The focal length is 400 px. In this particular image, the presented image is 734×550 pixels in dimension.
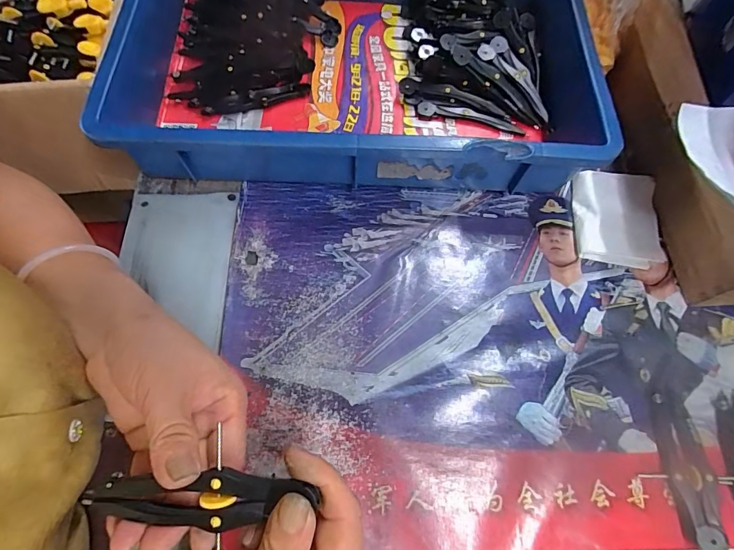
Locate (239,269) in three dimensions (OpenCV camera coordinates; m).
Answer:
(-0.111, -0.005, 0.353)

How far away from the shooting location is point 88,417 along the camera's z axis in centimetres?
25.0

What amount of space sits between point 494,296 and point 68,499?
1.077 feet

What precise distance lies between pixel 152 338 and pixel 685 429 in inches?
15.40

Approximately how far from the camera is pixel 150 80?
39.1cm

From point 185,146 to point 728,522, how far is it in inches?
19.57

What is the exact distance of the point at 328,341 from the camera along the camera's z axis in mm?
340

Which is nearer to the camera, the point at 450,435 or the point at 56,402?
the point at 56,402

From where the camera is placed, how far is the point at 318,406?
1.051 feet

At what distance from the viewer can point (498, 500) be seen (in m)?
0.301

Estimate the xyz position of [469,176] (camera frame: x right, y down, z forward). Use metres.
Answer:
(0.095, -0.091, 0.373)

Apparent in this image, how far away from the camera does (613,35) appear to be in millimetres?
392

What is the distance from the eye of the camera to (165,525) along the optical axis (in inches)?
7.91

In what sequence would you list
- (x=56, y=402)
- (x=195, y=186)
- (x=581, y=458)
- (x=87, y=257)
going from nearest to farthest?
(x=56, y=402) → (x=87, y=257) → (x=581, y=458) → (x=195, y=186)

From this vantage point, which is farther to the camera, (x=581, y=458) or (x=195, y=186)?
(x=195, y=186)

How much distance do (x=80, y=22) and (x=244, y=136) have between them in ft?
0.821

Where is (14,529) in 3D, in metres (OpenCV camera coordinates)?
(-0.167, 0.121, 0.192)

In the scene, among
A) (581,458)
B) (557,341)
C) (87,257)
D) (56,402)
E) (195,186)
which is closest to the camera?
(56,402)

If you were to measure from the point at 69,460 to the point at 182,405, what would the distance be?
7.9 centimetres

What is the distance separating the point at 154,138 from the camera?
0.313 metres

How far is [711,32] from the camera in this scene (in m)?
0.321

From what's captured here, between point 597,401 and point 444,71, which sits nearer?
point 597,401

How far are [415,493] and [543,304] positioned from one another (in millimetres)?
191
